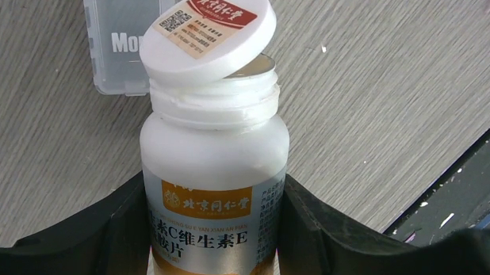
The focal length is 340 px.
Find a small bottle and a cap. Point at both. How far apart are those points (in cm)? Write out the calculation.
Small bottle: at (215, 133), depth ≈ 9.4 cm
Cap: at (212, 32), depth ≈ 9.0 cm
Offset across the image ≈ 2.7 cm
Depth offset = 9.4 - 9.0 = 0.4 cm
Total distance = sqrt(offset across the image^2 + depth offset^2) = sqrt(2.7^2 + 0.4^2) = 2.7 cm
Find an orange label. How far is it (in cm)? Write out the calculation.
Pixel: (194, 204)
Opposite edges: (163, 198), (251, 204)
Size in pixels = sqrt((251 - 163)^2 + (204 - 198)^2) = 88 px
Physical size ≈ 2.6 cm
Distance from the camera = focal length * physical size / size in pixels = 340 * 2.6 / 88 = 10.0 cm
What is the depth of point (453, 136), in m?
0.208
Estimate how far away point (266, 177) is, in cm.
10.1
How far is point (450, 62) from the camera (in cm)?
18.3
